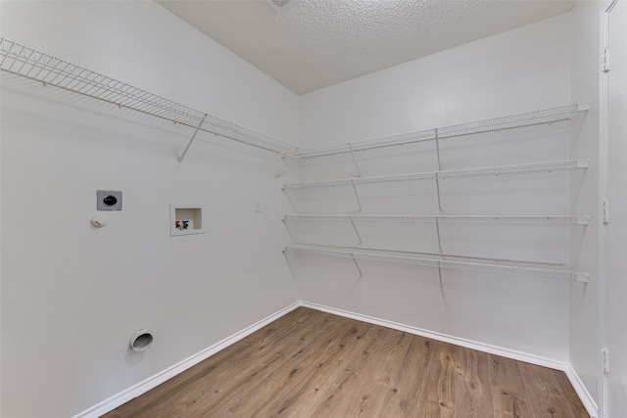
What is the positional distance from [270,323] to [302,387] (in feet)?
3.02

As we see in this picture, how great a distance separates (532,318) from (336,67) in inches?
103

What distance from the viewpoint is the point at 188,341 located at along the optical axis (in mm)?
1758

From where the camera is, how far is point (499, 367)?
1699 millimetres

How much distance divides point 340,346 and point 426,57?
103 inches

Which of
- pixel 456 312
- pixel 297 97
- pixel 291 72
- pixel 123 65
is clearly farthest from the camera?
pixel 297 97

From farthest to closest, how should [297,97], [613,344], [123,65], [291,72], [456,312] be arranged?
1. [297,97]
2. [291,72]
3. [456,312]
4. [123,65]
5. [613,344]

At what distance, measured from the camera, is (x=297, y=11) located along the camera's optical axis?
5.38 feet

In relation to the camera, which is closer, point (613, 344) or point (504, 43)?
point (613, 344)

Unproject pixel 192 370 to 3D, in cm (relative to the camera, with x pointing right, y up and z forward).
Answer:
(-86, -115, 170)

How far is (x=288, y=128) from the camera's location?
2.71 m

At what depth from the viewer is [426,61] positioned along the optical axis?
2123 millimetres

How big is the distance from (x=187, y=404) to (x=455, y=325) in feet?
6.67

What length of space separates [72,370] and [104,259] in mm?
566

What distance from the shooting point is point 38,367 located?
115 centimetres

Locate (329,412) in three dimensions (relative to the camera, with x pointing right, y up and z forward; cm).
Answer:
(9, -115, 135)

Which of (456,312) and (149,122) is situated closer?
(149,122)

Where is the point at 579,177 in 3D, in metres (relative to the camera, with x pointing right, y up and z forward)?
(1.68, 0.20, 1.51)

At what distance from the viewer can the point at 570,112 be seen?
1527 mm

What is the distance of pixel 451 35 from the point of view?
188cm

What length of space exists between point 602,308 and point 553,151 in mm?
1040

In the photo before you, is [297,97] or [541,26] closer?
[541,26]

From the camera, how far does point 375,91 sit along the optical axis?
237cm
